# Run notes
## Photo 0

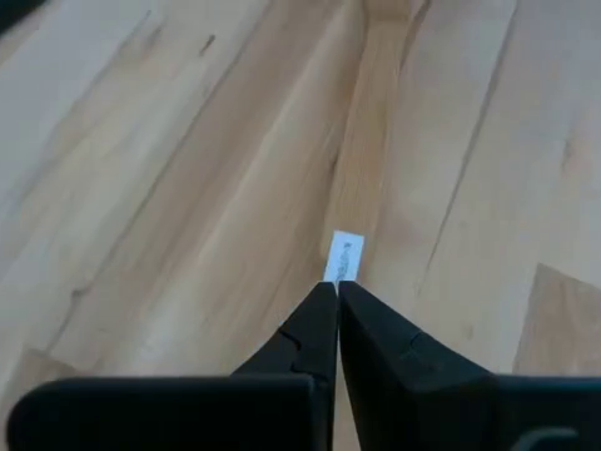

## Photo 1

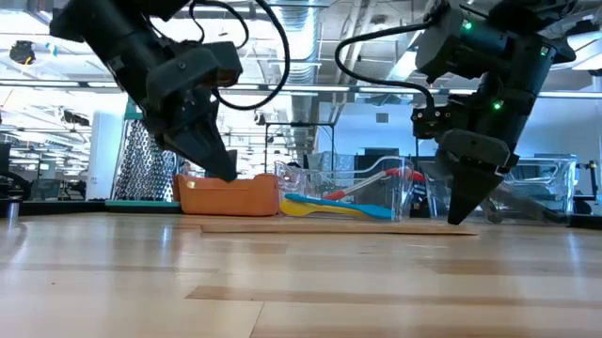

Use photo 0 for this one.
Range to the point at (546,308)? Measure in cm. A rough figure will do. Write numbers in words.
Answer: Sixteen centimetres.
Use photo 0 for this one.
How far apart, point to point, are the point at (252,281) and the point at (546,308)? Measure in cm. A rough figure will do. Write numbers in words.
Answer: Twelve centimetres.
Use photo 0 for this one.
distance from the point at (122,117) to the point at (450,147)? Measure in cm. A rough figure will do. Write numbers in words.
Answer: Fifteen centimetres.
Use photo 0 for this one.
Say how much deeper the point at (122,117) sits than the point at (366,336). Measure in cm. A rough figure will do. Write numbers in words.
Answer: Eleven centimetres.
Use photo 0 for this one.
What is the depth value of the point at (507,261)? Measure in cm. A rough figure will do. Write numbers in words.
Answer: Seventeen centimetres.
